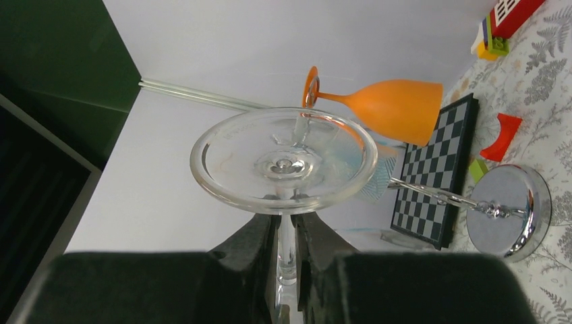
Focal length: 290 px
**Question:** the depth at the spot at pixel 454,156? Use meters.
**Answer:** 0.580 m

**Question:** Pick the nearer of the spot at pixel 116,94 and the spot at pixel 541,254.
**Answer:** the spot at pixel 541,254

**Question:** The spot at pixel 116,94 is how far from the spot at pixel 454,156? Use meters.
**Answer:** 1.427 m

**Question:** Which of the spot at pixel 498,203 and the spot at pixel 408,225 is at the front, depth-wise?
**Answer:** the spot at pixel 498,203

